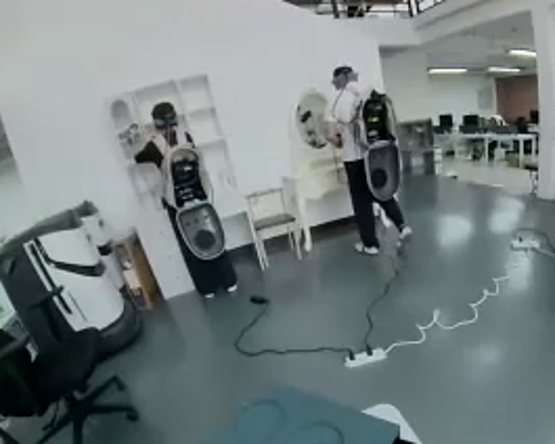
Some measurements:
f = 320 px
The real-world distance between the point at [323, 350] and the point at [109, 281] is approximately 169 centimeters.
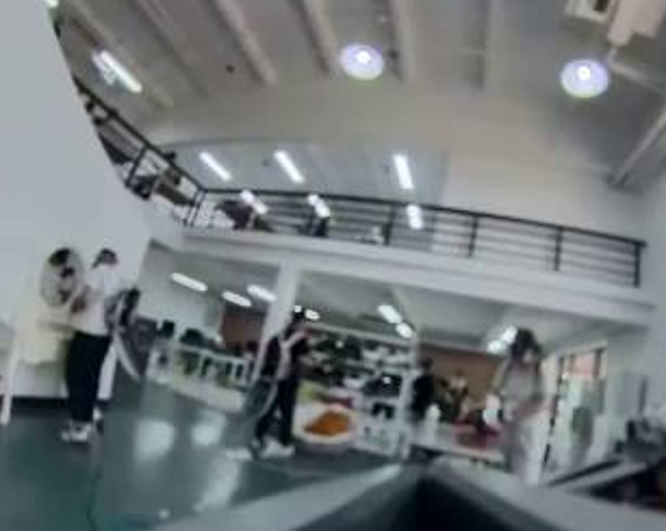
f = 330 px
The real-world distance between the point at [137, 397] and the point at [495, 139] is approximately 658 centimeters.
